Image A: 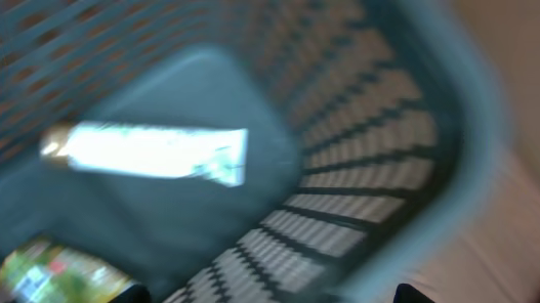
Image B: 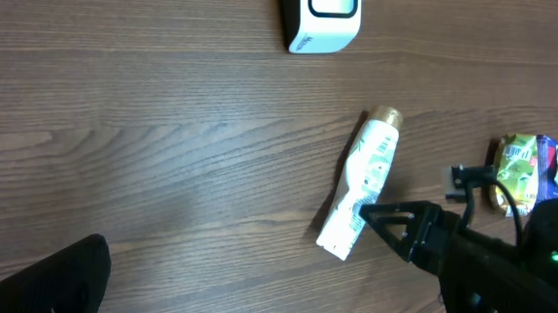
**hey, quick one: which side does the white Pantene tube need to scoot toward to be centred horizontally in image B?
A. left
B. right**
A

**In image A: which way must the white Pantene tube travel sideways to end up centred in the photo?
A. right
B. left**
A

